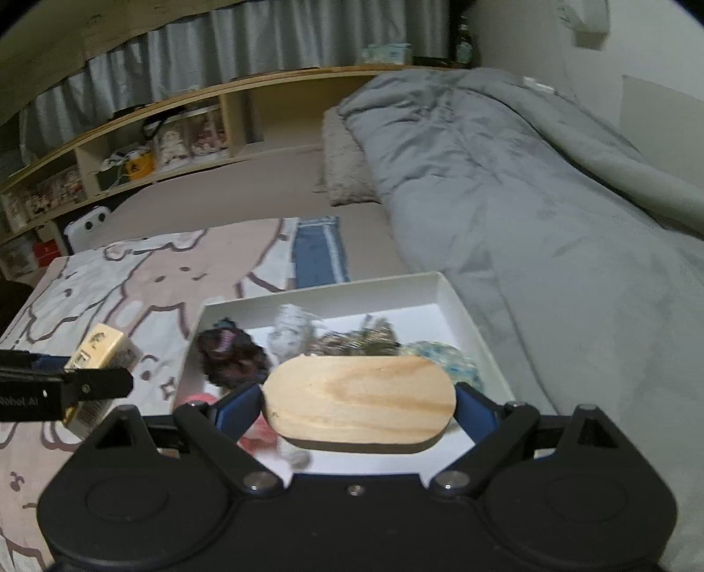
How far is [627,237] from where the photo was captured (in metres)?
0.281

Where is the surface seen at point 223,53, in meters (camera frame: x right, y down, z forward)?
(-0.575, -1.059, 0.987)

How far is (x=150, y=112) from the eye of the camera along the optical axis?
848 millimetres

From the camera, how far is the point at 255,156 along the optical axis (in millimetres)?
1051

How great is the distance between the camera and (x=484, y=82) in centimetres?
64.7

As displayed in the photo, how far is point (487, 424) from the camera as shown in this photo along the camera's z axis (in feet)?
0.327

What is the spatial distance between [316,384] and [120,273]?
64.9 cm

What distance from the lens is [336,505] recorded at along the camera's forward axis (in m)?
0.049

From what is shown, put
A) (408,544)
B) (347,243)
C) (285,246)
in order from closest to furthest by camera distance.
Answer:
(408,544) < (285,246) < (347,243)

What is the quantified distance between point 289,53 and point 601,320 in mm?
1432

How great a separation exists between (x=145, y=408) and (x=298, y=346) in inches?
8.35

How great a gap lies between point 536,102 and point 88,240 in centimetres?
124.2

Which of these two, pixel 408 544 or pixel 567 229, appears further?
pixel 567 229

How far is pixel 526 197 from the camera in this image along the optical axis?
37.9 cm

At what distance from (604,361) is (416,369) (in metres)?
0.177

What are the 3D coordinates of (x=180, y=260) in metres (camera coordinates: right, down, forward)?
(-0.353, -0.087, 0.570)

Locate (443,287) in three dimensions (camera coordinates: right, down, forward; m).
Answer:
(0.105, -0.021, 0.405)

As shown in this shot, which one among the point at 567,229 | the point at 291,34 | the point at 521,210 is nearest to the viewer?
the point at 567,229

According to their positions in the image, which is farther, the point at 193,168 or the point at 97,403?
the point at 193,168

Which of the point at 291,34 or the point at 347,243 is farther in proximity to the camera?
the point at 291,34

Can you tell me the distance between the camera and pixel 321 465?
0.273m

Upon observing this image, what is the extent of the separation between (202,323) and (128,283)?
296 mm

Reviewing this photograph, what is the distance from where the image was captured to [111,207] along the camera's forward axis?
3.426 ft
